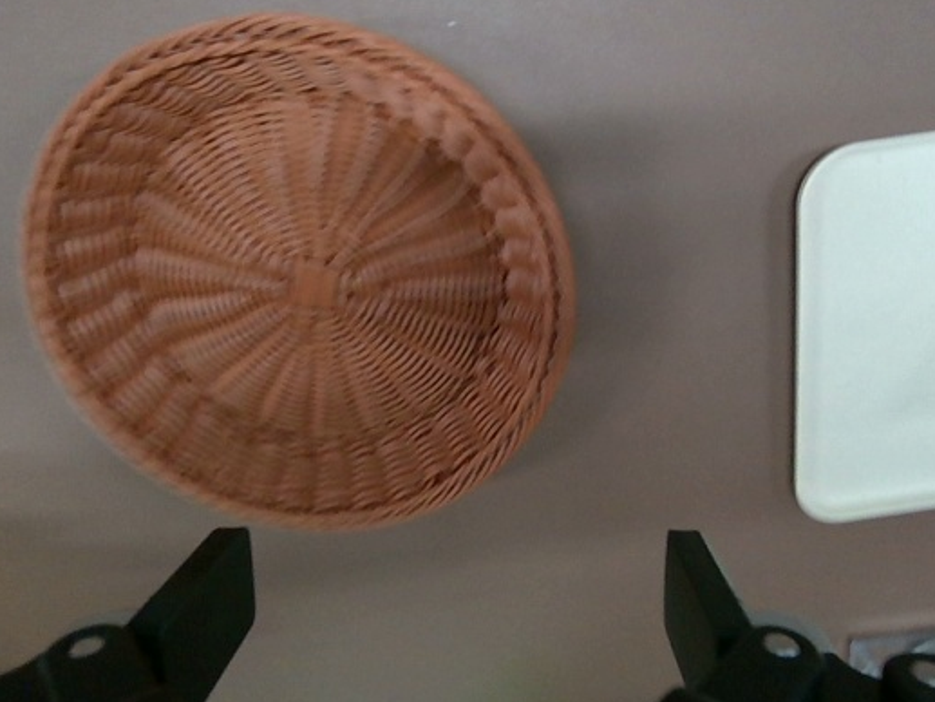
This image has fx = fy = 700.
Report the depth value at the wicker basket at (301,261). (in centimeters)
About 40.7 centimeters from the camera.
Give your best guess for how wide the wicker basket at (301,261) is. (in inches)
Approximately 11.2 inches.
